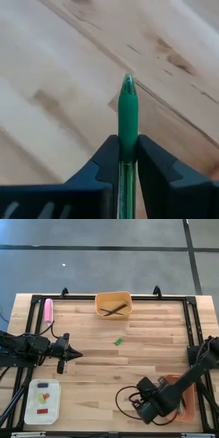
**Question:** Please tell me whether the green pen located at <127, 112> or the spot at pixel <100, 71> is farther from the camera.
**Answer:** spot at pixel <100, 71>

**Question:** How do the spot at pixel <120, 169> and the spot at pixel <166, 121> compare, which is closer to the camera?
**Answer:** spot at pixel <120, 169>

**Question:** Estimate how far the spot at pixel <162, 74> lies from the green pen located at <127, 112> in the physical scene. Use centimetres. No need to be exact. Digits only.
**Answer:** 12

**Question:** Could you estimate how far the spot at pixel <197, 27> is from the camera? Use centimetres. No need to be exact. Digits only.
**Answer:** 20

